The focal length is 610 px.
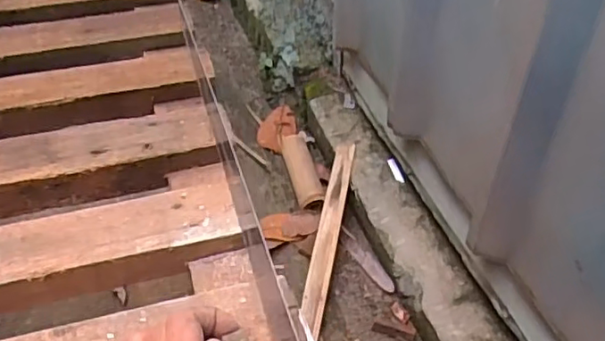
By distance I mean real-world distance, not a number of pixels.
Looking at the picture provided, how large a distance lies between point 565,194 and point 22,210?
523 millimetres

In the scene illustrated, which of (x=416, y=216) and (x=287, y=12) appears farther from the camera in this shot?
(x=287, y=12)

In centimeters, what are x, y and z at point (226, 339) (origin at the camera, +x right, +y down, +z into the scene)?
(-4.6, 10.1, 36.6)

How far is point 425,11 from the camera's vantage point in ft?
2.737

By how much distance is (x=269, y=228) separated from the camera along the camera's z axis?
1.031m

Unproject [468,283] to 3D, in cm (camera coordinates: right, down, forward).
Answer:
(23.9, 16.3, 88.6)

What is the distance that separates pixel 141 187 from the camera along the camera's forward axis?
547 millimetres

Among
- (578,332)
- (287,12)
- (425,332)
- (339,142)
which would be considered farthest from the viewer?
(287,12)

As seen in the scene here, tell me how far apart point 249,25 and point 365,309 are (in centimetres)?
81.0

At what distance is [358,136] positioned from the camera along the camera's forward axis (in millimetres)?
1125

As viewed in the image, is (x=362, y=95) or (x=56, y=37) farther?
(x=362, y=95)

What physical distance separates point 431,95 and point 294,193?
1.127 feet

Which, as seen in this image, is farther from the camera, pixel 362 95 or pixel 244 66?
pixel 244 66

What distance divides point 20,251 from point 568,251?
53.0cm

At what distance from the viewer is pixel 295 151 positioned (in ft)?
3.727

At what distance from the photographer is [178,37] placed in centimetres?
69.6

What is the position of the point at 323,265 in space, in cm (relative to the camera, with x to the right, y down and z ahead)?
(3.2, 14.4, 93.0)

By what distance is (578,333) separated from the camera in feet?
2.163

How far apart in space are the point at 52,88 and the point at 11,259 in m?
0.212

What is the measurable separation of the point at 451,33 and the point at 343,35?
0.366 metres

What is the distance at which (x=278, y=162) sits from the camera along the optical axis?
117.6 cm

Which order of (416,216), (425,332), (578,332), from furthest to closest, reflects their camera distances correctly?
(416,216) > (425,332) > (578,332)

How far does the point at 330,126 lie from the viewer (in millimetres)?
1150
